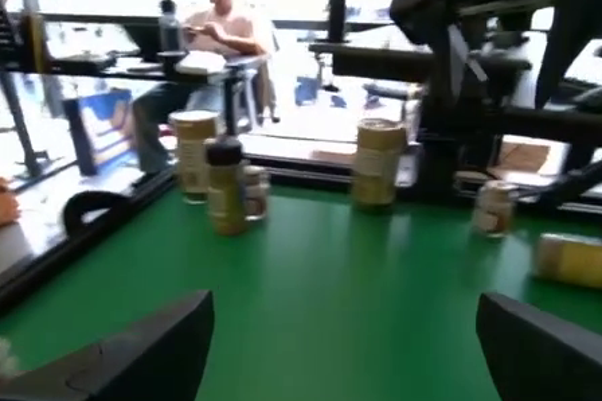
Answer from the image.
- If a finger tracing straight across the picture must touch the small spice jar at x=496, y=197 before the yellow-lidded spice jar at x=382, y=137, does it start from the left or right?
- Right
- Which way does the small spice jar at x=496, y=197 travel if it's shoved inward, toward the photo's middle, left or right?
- Left
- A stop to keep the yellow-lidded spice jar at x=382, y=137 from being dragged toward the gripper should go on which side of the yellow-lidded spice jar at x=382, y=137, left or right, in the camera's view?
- Left
